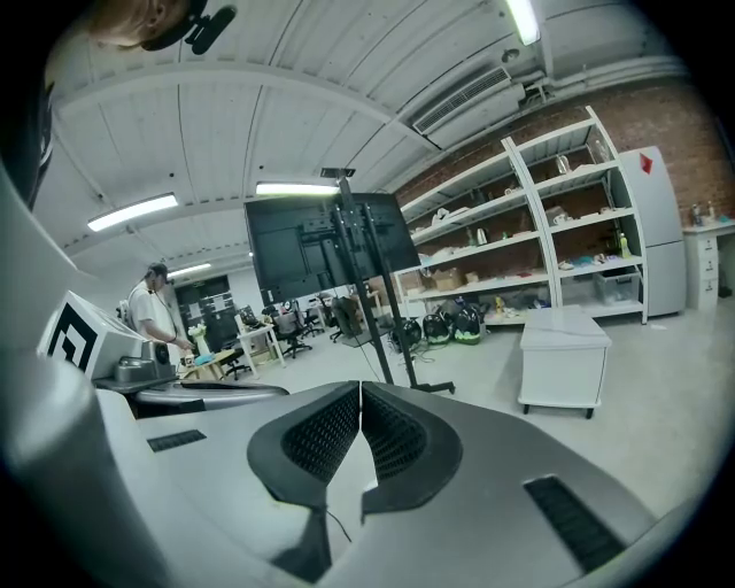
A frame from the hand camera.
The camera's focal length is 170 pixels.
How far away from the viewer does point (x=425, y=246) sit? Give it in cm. 291.3 centimeters.
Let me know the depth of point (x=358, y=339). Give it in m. 1.161 meters.
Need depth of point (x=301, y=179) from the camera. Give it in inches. 96.4 inches.
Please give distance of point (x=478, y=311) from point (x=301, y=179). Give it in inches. 126.0 inches.
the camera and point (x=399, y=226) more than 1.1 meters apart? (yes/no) Yes.
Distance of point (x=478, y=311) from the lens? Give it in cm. 180.5 centimeters.
